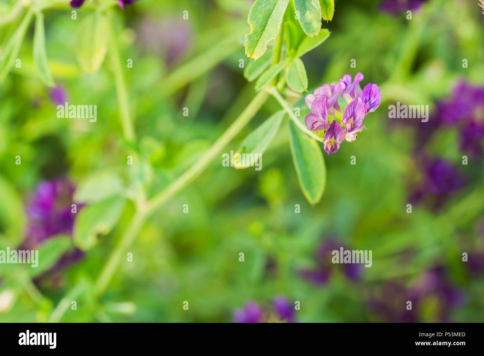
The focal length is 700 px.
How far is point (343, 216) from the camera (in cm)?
29.2
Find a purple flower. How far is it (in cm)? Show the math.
Location: (328, 265)
Edge pixels: (298, 271), (360, 264)
Size in pixels = sqrt((360 - 298)^2 + (271 - 264)^2) = 62 px
Real size ≈ 2.4 cm
Depth = focal length * real size / size in pixels = 700 * 2.4 / 62 = 27.1 cm
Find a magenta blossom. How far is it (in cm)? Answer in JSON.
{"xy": [329, 96], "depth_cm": 16.1}
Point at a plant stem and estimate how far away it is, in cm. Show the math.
Location: (174, 191)
Edge pixels: (94, 291), (266, 92)
Size in pixels = sqrt((266 - 94)^2 + (291 - 92)^2) = 263 px
Real size ≈ 7.4 cm
Depth = focal length * real size / size in pixels = 700 * 7.4 / 263 = 19.7 cm
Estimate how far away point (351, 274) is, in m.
0.262
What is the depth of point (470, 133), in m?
0.243
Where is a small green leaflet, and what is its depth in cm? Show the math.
Location: (308, 164)
Edge pixels: (292, 121), (318, 201)
Size in pixels = sqrt((318 - 292)^2 + (201 - 121)^2) = 84 px
Real size ≈ 2.1 cm
Depth = focal length * real size / size in pixels = 700 * 2.1 / 84 = 17.5 cm
